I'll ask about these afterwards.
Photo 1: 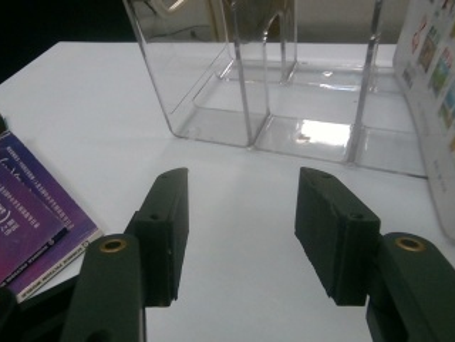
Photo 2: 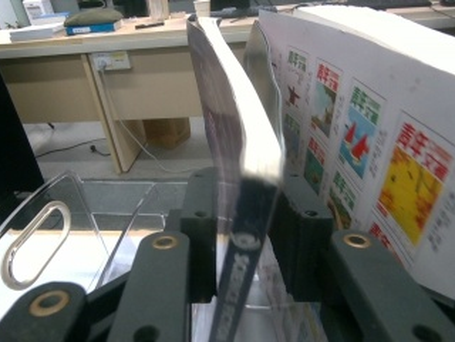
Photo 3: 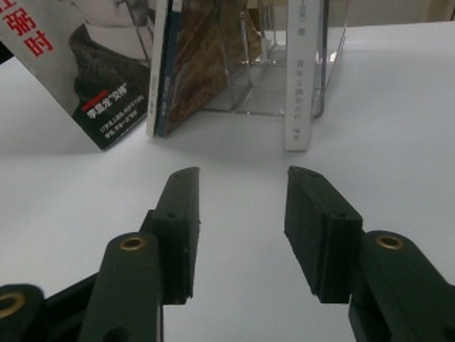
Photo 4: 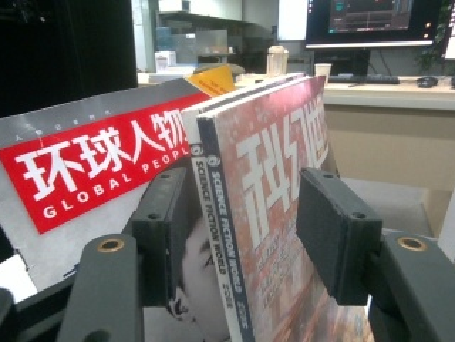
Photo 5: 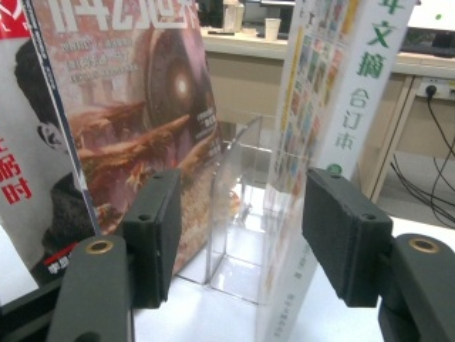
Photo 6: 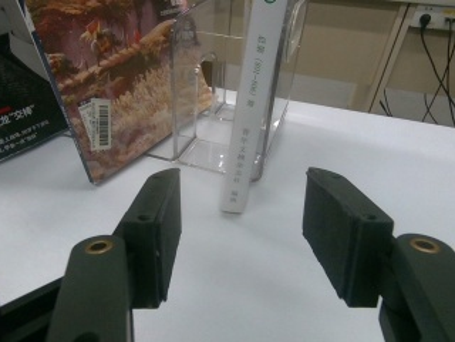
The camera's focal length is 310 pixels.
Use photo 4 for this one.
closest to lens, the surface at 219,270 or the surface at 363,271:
The surface at 363,271
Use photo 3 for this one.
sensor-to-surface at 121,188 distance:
246 mm
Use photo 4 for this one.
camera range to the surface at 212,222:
102 mm
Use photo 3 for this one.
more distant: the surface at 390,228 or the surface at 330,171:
The surface at 330,171
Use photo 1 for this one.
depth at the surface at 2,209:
236 mm
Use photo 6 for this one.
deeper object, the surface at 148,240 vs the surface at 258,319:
The surface at 258,319
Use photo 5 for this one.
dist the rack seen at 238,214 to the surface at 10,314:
316 mm
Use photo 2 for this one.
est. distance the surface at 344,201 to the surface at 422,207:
46 mm
